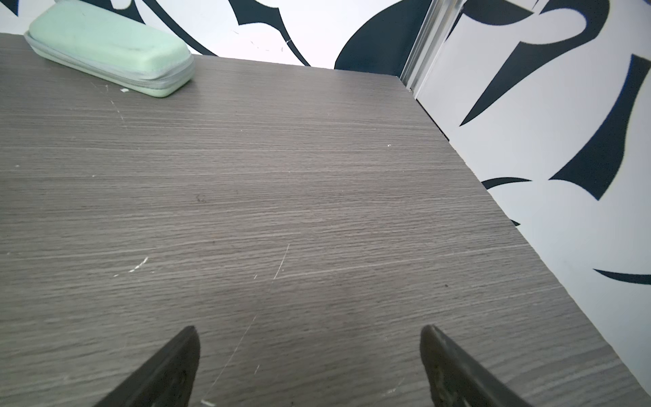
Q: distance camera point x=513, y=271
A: 202 mm
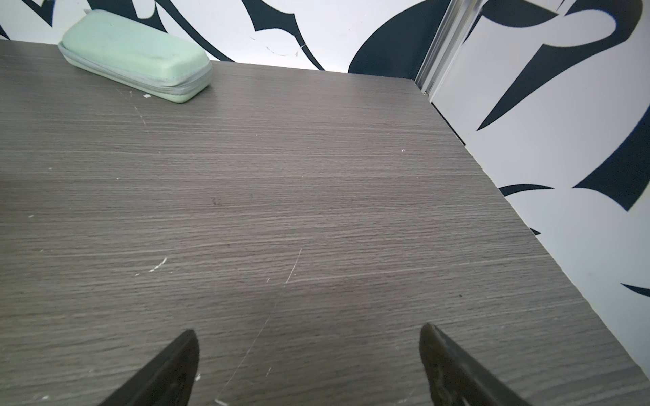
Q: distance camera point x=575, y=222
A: 248 mm
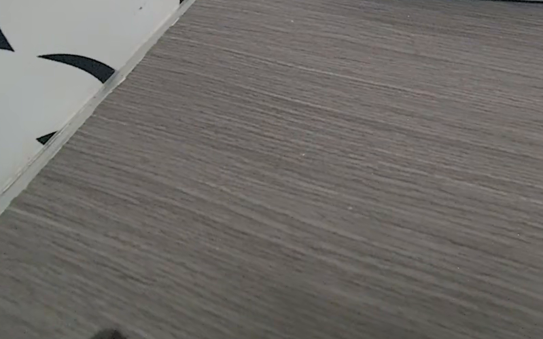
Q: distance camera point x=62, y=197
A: 235 mm
